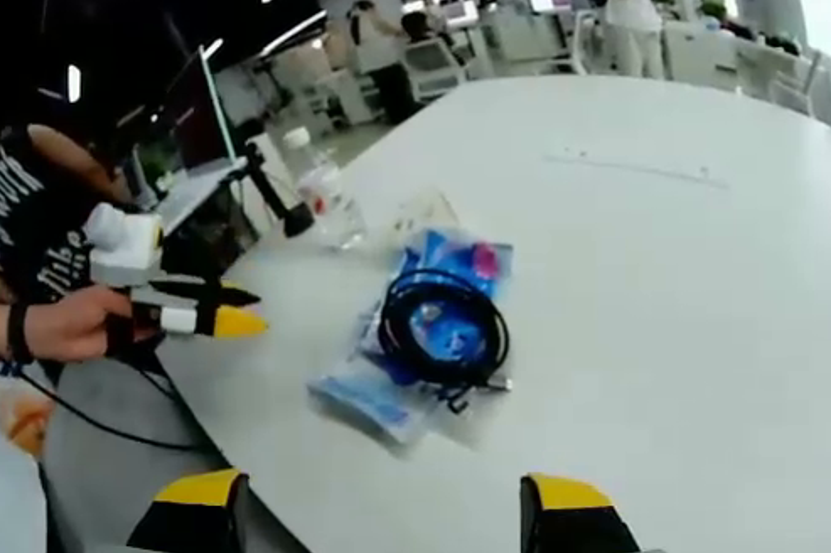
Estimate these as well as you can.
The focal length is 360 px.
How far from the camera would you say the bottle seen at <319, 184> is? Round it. Estimated at 17 inches.
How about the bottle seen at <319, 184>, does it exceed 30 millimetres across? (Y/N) Y
